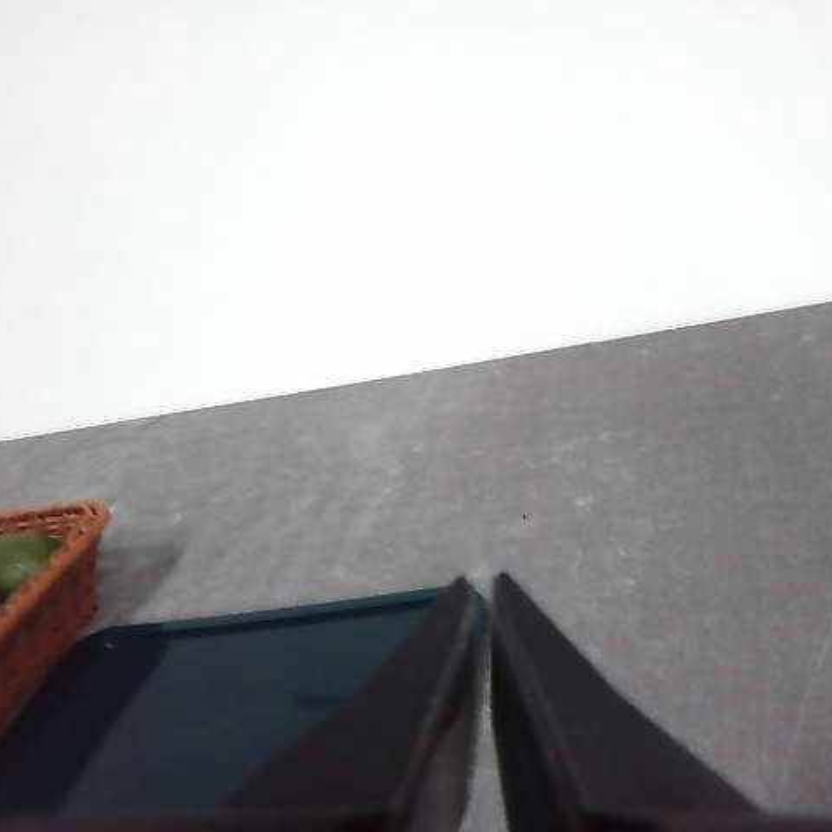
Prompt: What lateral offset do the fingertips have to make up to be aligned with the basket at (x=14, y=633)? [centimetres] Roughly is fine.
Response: About 26 centimetres left, I think.

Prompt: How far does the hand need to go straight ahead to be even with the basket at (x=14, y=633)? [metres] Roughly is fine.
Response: I'd say 0.27 metres.

